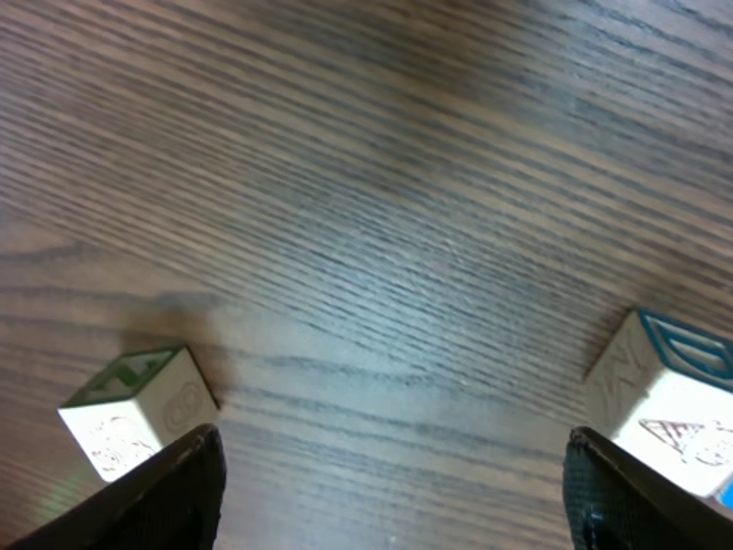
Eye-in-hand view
**Quick one: the spot at (564,411) nearer the lens than the spot at (658,434)? Return a boolean.**
False

**For this image, is the spot at (637,185) less than 1.9 inches away from the camera? Return a boolean.**
False

**How much further from the lens than the spot at (318,55) is the spot at (724,509) in inches? Roughly is fine.**
1 inch.

**How far is the spot at (463,229) from me, looking through this camera in inches? Roughly is fine.**
5 inches.

**Estimate the true distance between the spot at (658,434) and the spot at (460,504). [inches] Roughly is fine.**
3 inches.

**How far away from the viewer does the spot at (460,504) sit in inches? Roughly is fine.**
7 inches.

**Not the pixel distance, the real one: how far is the spot at (318,55) from the spot at (724,509) in inches? Roughly is fine.**
7 inches.

**how far is it the spot at (637,185) to the spot at (463,229)
[inches] Roughly is fine.**
2 inches.

